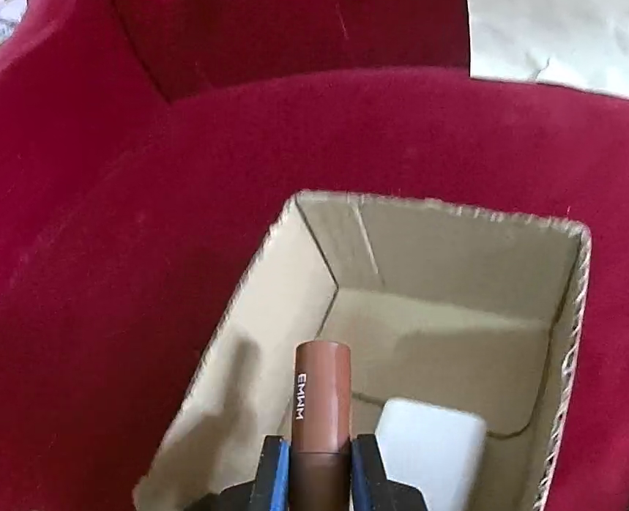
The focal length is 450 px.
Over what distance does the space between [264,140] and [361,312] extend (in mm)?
200

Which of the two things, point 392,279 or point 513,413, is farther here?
point 392,279

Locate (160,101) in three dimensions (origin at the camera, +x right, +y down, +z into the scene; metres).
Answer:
(-0.200, -0.210, 0.551)

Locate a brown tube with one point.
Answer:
(319, 411)

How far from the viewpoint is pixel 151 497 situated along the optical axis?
0.423ft

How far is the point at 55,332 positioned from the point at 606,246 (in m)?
0.376

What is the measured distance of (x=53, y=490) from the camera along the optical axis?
216 millimetres

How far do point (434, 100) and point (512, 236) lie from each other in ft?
0.675

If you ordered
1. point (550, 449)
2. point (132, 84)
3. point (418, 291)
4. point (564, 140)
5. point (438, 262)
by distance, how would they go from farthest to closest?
point (132, 84), point (564, 140), point (418, 291), point (438, 262), point (550, 449)

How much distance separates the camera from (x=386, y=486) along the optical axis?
8.7cm

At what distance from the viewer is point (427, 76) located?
351mm

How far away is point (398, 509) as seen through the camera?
8.2cm

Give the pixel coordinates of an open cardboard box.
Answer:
[567, 353]

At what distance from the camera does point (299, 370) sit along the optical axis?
126 mm

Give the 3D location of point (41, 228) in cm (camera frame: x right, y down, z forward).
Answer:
(-29.4, -4.0, 42.6)

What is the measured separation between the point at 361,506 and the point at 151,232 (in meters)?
0.297

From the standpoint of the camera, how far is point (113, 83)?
19.22 inches

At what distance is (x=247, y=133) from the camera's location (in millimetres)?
383

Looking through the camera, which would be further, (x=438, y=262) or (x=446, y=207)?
(x=438, y=262)
